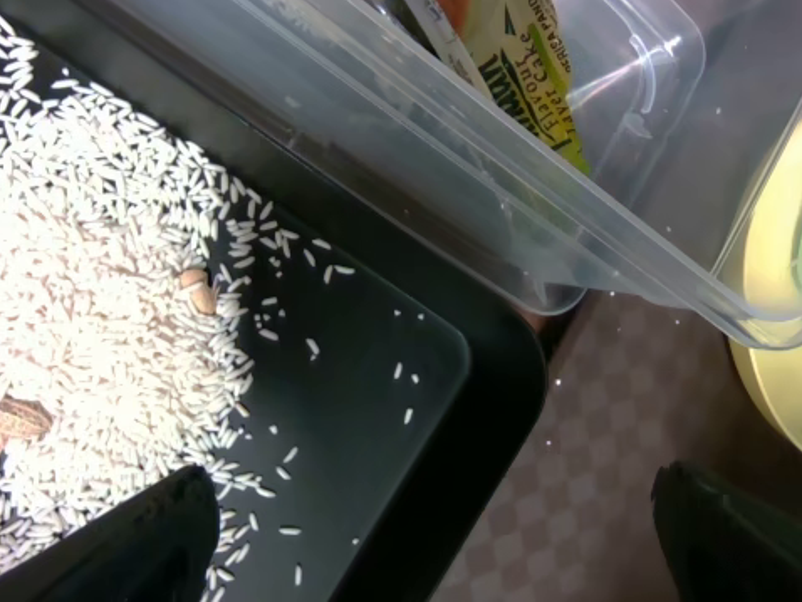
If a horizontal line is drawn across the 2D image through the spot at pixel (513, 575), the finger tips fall above it.
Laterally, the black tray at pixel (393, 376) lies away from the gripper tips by 14 mm left.
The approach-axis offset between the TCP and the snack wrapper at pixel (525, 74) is 129 mm.
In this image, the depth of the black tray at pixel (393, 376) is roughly 200 mm.
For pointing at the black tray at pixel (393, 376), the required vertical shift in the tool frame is down.
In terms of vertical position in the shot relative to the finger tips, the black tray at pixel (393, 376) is further up.
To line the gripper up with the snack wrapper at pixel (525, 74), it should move 32 mm right and 60 mm up.
